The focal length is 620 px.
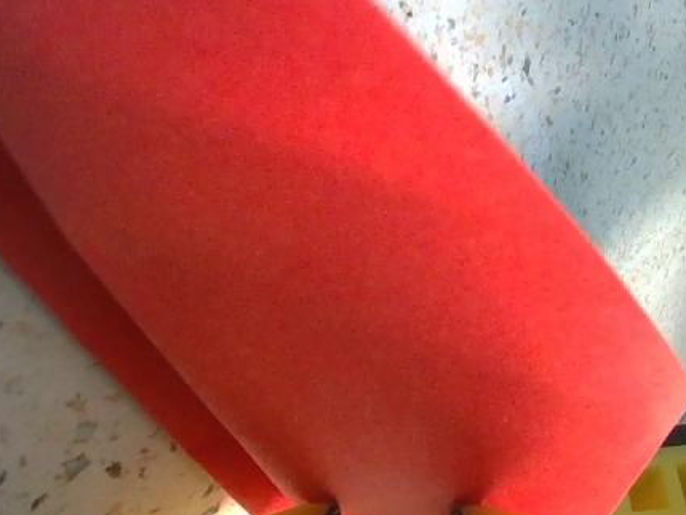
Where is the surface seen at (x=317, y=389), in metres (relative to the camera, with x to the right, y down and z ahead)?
(-0.003, 0.016, 0.077)

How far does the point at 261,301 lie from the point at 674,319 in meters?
0.354

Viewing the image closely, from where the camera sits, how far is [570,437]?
8.1 cm

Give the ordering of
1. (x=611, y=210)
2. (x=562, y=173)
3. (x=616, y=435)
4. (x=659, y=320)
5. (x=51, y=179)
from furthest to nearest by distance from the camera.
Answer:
1. (x=659, y=320)
2. (x=611, y=210)
3. (x=562, y=173)
4. (x=616, y=435)
5. (x=51, y=179)

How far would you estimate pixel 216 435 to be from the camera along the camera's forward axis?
0.088 m

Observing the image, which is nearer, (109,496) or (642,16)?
(109,496)

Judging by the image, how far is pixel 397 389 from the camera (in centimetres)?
7.7

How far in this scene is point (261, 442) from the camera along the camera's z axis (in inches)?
3.23

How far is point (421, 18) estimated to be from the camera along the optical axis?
106mm

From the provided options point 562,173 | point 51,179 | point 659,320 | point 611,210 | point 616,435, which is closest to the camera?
point 51,179

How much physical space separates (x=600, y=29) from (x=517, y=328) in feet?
0.403

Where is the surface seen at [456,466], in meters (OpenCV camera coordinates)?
(0.016, 0.029, 0.084)

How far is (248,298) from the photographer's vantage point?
70 mm

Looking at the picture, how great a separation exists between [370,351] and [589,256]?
0.028m

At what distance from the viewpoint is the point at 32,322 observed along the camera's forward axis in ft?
0.222

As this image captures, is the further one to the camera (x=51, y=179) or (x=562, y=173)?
(x=562, y=173)

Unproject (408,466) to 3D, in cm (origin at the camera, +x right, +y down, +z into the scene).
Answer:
(0.9, 2.9, 8.4)

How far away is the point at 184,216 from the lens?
0.065 m

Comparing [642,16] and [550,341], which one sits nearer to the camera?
[550,341]

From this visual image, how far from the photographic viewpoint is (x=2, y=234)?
6.3 cm
